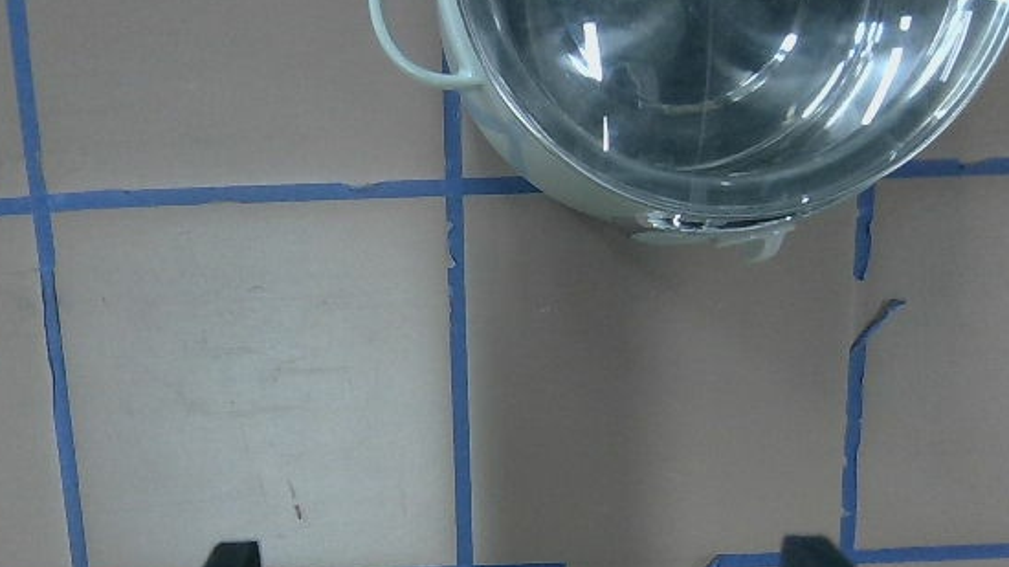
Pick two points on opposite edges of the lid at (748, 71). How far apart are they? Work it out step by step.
True size ≈ 20.9 cm
Edges: (487, 71), (987, 71)
Size in pixels = 987 − 487 = 500 px
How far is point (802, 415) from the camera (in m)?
0.52
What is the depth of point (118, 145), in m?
0.49
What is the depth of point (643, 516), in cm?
53.0
